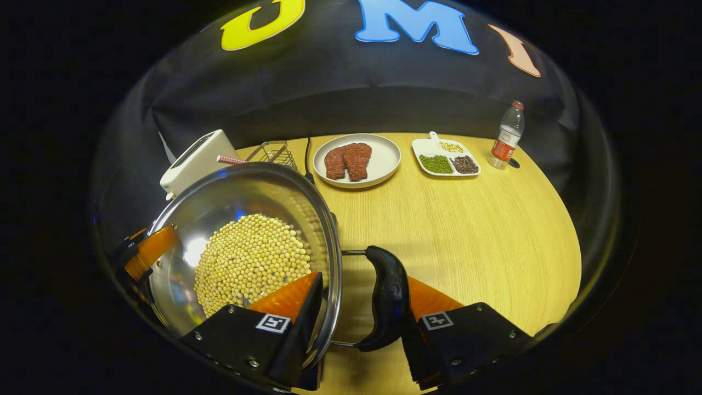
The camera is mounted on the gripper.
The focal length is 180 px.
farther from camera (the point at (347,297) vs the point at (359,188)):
The point at (359,188)
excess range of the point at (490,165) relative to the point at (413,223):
3 inches
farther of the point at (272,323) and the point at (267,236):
The point at (267,236)
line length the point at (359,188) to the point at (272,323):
13 inches
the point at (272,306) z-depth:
3 inches
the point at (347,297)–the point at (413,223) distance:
7 inches
